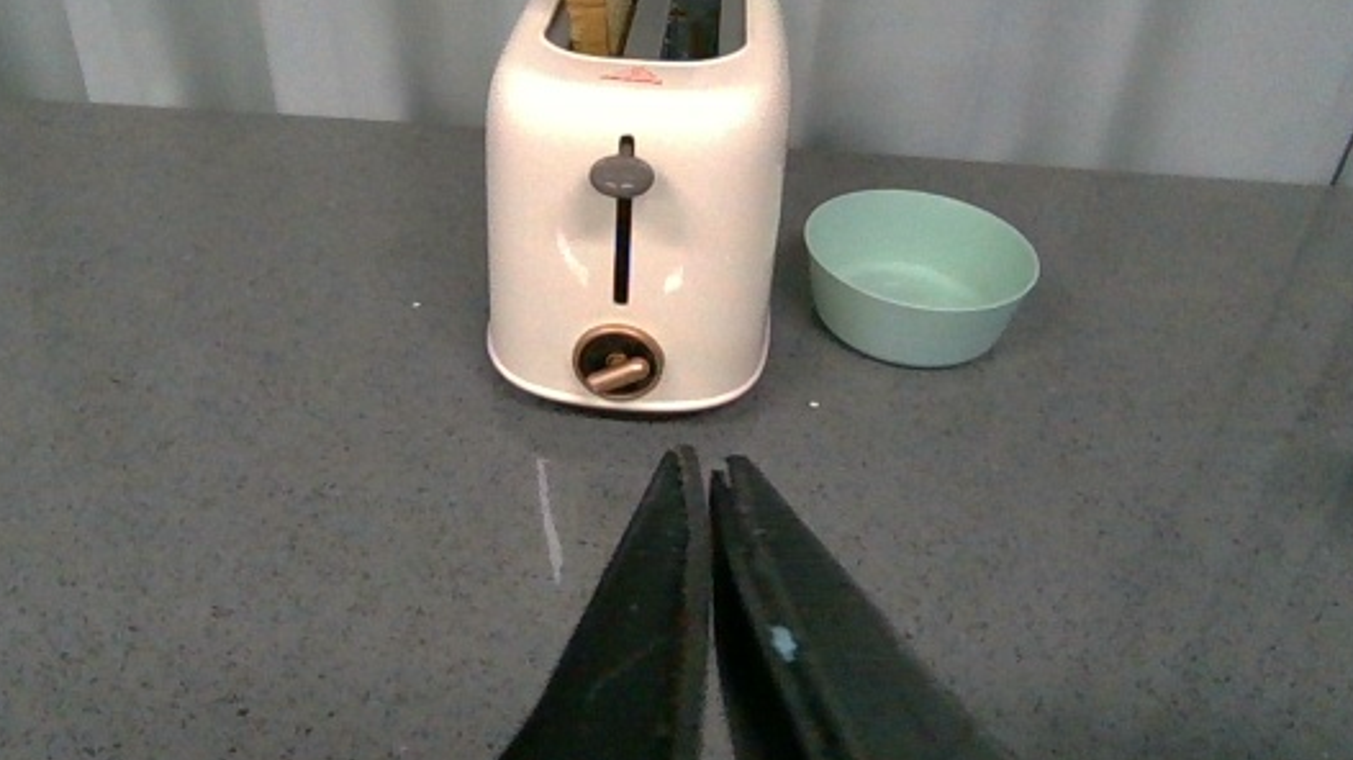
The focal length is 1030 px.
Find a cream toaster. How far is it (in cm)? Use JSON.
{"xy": [637, 160], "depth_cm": 38.6}
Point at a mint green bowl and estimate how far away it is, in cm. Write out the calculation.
Pixel: (922, 276)
Edge pixels: (812, 278), (1035, 278)
Size in the image = 1035 - 812 = 223 px
True size: about 11.5 cm
Depth = focal length * true size / size in the image = 1030 * 11.5 / 223 = 53.1 cm
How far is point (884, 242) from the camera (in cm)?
59.2
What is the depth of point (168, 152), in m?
0.73
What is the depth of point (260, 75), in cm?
77.9
